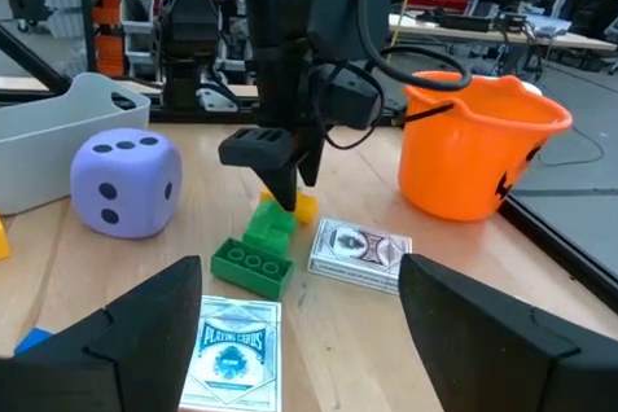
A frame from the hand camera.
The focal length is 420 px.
### Which object would measure longer with a ruler, the purple die or the green studded plastic block at (x=272, y=224)?
The purple die

### Judging by the photo, is the green studded plastic block at (x=272, y=224) more to the left or more to the right than the purple die?
Right

